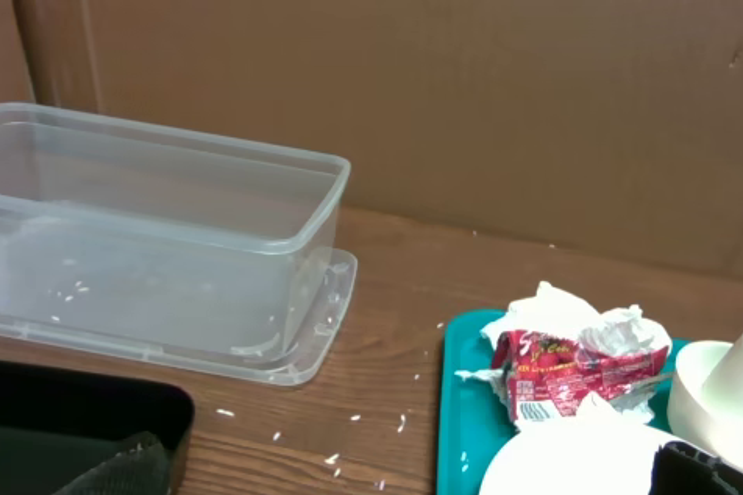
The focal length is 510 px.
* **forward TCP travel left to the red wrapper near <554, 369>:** 8.1 inches
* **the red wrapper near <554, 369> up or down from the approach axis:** down
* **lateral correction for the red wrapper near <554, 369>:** right
